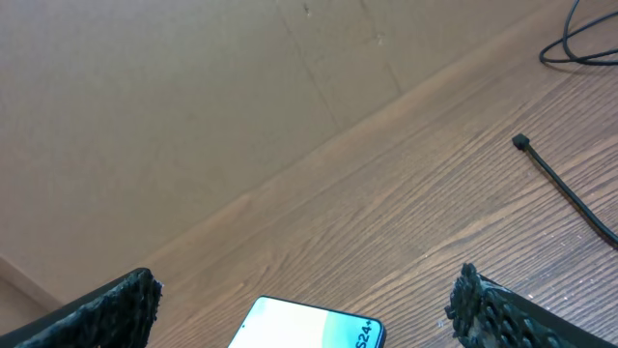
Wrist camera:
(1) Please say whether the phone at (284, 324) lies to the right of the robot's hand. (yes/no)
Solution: No.
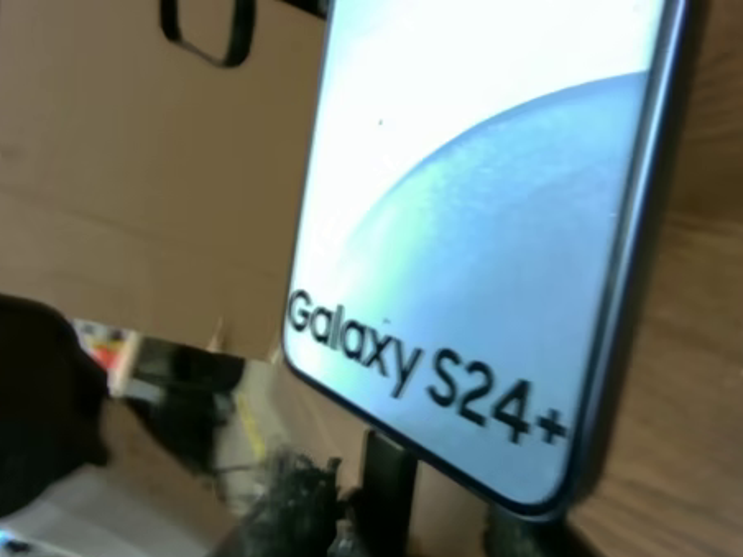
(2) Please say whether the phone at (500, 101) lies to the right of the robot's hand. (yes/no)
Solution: Yes.
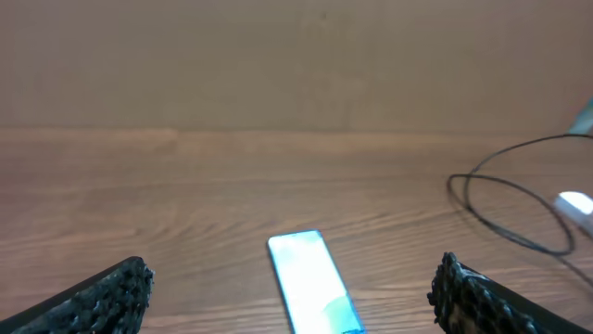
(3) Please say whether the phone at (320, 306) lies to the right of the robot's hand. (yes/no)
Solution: Yes.
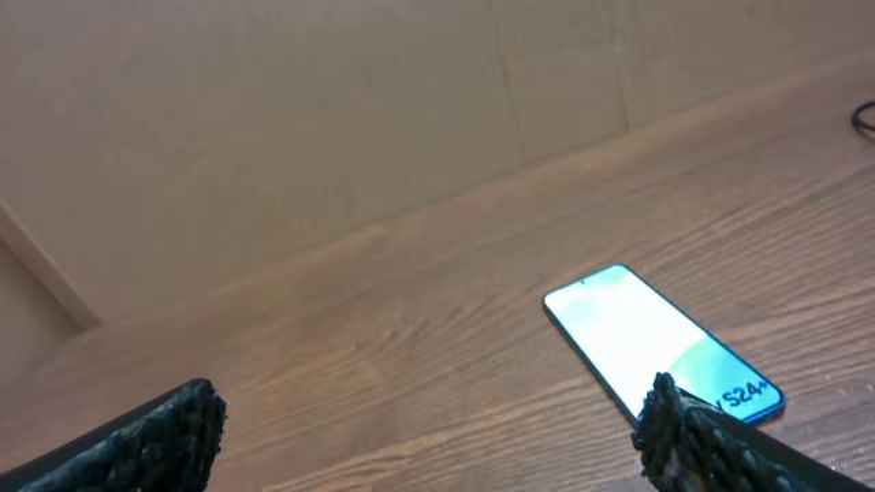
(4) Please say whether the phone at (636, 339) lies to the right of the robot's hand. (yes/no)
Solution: Yes.
